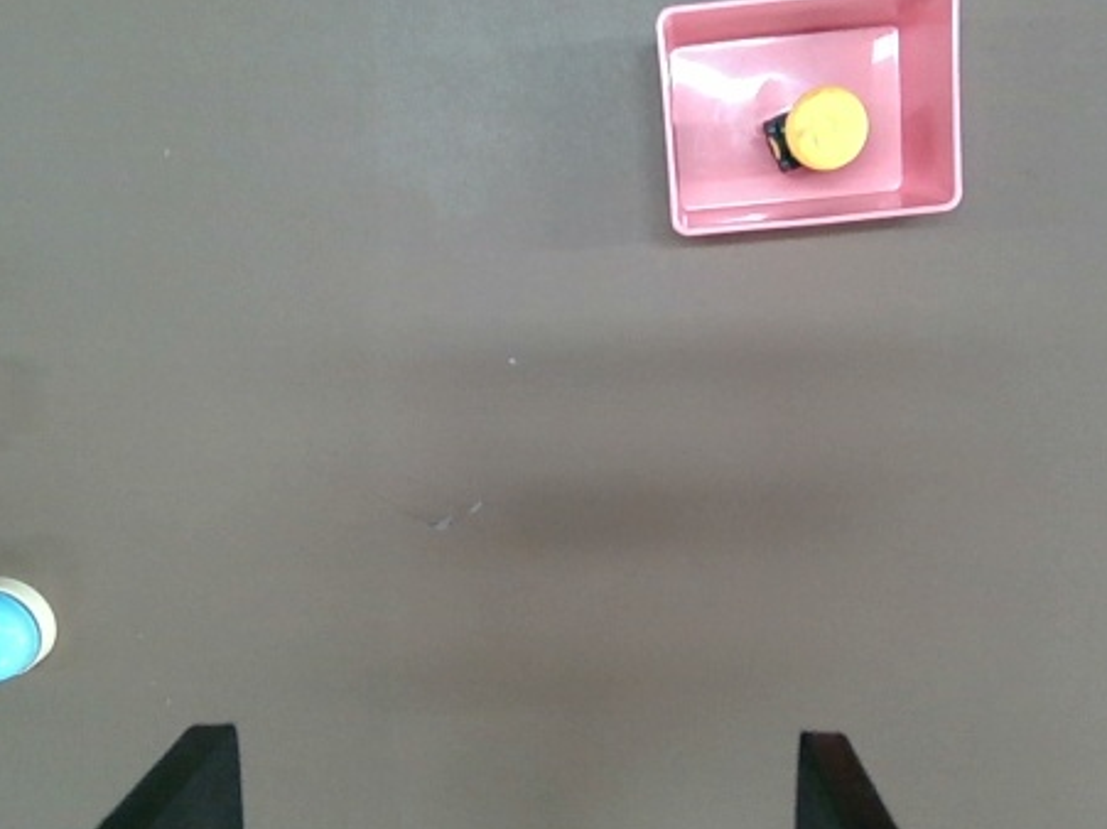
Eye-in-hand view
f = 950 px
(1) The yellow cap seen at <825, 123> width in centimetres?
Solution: 3.9 centimetres.
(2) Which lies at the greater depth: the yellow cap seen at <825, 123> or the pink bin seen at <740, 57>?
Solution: The pink bin.
